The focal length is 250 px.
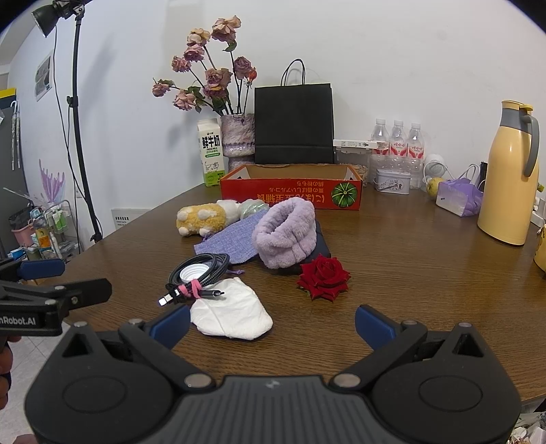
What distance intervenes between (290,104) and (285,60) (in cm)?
21.4

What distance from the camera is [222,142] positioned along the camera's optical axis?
799 millimetres

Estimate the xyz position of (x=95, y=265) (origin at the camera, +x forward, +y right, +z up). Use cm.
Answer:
(38.2, -32.7, -3.6)

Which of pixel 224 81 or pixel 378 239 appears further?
pixel 224 81

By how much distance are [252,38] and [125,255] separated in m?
0.853

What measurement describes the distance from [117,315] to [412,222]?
55.7cm

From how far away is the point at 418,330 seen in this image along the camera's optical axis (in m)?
0.078

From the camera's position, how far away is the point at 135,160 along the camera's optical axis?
1085 mm

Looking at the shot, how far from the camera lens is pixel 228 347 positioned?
23.0 cm

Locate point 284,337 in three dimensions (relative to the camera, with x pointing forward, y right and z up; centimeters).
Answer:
(24.0, 1.1, -8.9)

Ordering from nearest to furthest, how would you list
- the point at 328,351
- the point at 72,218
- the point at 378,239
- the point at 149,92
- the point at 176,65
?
the point at 328,351
the point at 378,239
the point at 176,65
the point at 149,92
the point at 72,218

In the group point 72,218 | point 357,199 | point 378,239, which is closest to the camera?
point 378,239

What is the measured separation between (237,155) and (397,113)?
56.4 centimetres

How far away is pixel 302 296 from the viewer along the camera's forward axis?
11.68 inches

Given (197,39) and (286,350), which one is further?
(197,39)

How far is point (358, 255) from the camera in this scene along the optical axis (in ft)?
1.234

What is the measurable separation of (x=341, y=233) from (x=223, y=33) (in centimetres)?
57.9

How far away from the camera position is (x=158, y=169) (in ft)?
3.504

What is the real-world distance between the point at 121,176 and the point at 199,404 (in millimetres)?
1429

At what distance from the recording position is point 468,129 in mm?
618

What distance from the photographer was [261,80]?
0.772 metres

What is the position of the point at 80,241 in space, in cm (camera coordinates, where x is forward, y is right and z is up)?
(155.2, -149.1, 4.0)

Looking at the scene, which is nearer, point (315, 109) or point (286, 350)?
point (286, 350)
